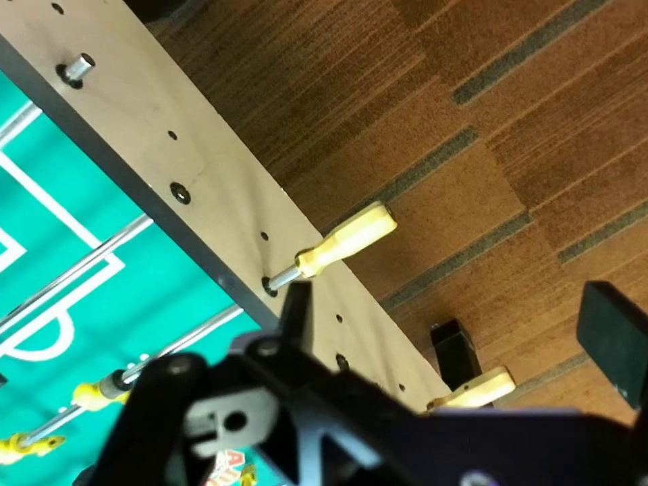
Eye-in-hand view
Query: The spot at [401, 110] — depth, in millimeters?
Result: 1484 millimeters
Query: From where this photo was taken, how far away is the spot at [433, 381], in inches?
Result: 37.4 inches
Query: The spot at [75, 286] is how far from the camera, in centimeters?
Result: 70.5 centimeters
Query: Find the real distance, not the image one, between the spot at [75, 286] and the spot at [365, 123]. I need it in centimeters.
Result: 102.0 centimeters
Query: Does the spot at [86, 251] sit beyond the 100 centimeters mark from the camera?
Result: no
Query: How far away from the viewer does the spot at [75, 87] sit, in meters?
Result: 0.497 meters
